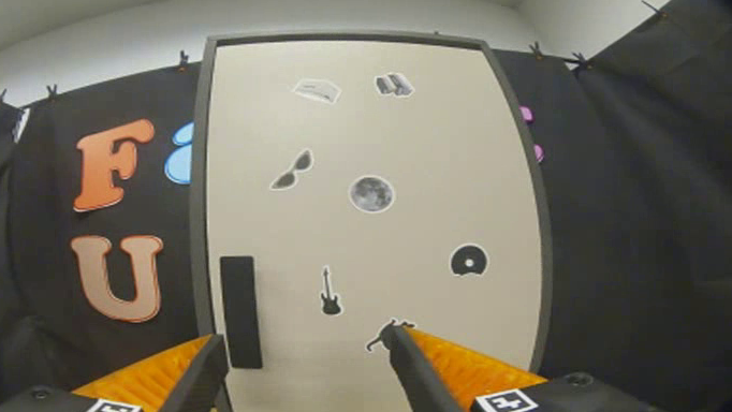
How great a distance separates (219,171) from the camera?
33.3 cm

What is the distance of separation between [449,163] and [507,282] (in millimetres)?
161

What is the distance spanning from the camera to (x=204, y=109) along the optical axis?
0.35 m

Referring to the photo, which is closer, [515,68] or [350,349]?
[350,349]

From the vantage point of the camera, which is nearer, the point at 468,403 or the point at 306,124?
the point at 468,403

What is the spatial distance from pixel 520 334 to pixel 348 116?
336 millimetres

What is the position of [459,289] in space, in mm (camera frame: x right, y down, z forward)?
(99, 96, 345)

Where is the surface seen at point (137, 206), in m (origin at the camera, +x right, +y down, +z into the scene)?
(-0.572, -0.003, 0.757)

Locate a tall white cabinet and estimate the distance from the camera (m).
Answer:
(370, 247), 0.340 m

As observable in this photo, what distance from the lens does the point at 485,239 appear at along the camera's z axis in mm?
362

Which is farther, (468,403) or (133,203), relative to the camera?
(133,203)

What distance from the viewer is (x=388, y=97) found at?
1.267 feet

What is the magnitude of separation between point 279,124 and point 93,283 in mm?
735

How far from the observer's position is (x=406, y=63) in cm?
40.4

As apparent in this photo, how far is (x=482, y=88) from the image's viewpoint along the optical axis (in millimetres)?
414

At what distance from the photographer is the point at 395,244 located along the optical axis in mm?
345

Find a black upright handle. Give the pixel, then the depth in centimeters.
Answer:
[240,311], 29.2 centimeters

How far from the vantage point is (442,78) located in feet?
1.33

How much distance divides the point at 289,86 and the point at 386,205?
18.8cm
